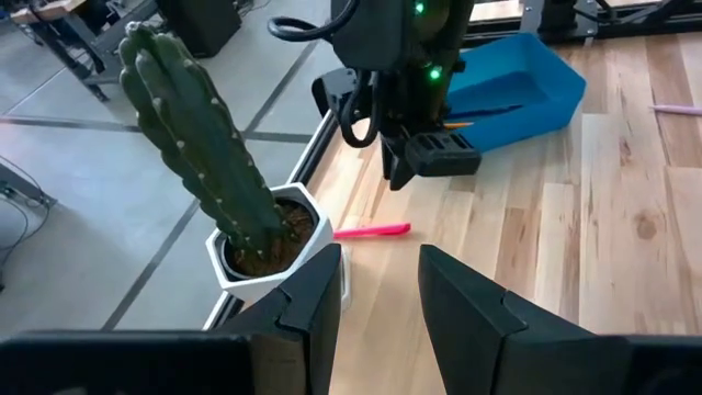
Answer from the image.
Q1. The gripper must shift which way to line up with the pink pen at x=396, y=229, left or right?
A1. Right.

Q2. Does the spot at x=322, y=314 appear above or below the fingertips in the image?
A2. Below.

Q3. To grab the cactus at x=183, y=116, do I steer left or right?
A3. Left.

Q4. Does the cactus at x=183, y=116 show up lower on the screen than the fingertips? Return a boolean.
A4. False.

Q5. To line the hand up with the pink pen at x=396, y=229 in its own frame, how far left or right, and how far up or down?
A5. Right 4.9 centimeters and down 15.3 centimeters.

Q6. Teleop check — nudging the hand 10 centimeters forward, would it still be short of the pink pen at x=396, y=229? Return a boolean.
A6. True

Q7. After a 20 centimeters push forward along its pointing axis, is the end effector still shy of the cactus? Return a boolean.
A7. False

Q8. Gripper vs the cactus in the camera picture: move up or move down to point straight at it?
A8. Up.

